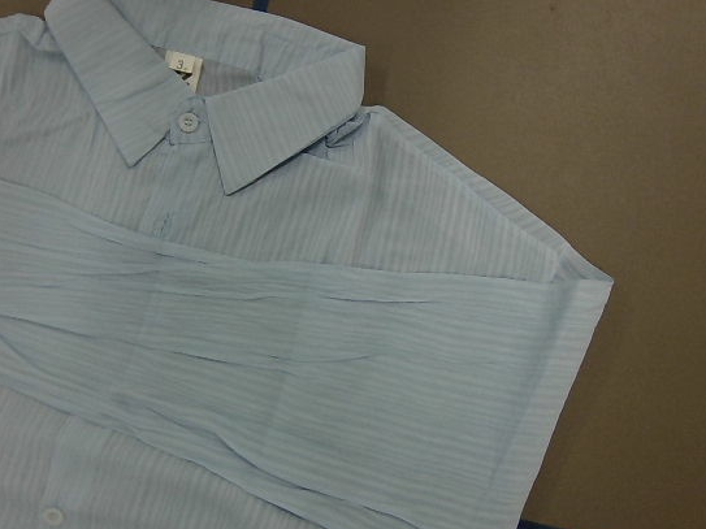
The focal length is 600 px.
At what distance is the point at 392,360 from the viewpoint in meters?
0.36

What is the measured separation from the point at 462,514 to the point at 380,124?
237mm

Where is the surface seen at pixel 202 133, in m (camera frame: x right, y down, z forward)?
(-0.096, -0.084, 0.383)

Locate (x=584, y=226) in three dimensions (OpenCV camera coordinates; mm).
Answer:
(142, -23, 370)

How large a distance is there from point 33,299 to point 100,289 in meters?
0.04

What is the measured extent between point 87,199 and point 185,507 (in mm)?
200

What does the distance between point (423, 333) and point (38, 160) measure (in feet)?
0.88

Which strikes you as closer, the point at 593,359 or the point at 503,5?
the point at 593,359

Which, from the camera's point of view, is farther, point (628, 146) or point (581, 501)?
point (628, 146)

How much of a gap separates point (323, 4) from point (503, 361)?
0.26 m

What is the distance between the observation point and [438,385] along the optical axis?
0.36 meters

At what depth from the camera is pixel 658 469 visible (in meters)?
0.35

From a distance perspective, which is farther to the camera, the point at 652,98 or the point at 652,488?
the point at 652,98

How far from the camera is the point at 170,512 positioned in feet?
1.16

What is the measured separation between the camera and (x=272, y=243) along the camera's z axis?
0.38 meters

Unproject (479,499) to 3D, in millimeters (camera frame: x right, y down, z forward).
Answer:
(72, 135, 343)

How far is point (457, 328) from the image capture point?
0.36 meters

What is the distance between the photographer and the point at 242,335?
367mm

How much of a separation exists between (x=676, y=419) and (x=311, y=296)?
0.23 m

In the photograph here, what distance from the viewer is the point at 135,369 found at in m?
0.37

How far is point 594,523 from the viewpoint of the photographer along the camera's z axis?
0.35 meters
